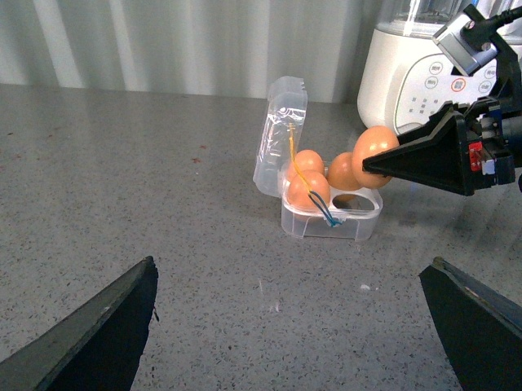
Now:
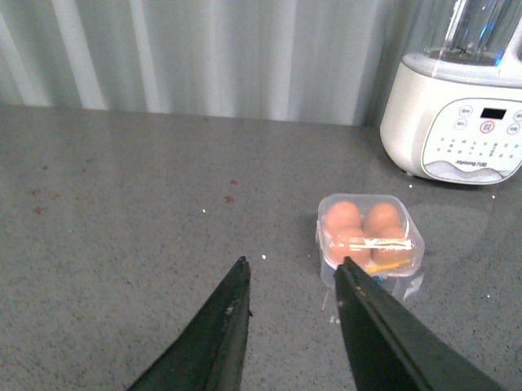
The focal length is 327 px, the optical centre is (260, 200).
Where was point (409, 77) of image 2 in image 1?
[383, 41]
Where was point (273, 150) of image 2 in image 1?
[248, 121]
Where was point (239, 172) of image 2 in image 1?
[210, 138]
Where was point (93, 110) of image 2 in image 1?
[69, 88]
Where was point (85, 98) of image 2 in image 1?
[62, 77]
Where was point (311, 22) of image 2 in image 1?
out of view
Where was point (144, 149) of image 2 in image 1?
[116, 120]
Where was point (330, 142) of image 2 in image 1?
[308, 115]
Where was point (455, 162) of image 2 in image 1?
hidden
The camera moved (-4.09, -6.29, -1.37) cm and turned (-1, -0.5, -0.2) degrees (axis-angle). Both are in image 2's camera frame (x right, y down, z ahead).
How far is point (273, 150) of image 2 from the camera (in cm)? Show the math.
In image 1: (248, 121)
Lens distortion: small
Without the rotation = (248, 121) rotated by (1, 0.5, 0.2) degrees = (251, 115)
Disparity in y = 115 − 150 = -35 px
Pixels from centre = 115 − 200 = -85 px
Depth = (focal length × move down − pixels from centre × move ahead) / disparity = (327 × (-6.29) − (-85) × (-1.37)) / (-35) = (-2056.83 − 116.45) / (-35) = -2173.28 / (-35) = 62.1 cm
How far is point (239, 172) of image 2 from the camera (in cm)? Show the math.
In image 1: (210, 138)
Lens distortion: small
Without the rotation = (210, 138) rotated by (1, 0.5, 0.2) degrees = (213, 132)
Disparity in y = 132 − 172 = -40 px
Pixels from centre = 132 − 200 = -68 px
Depth = (focal length × move down − pixels from centre × move ahead) / disparity = (327 × (-6.29) − (-68) × (-1.37)) / (-40) = (-2056.83 − 93.16) / (-40) = -2149.99 / (-40) = 53.7 cm
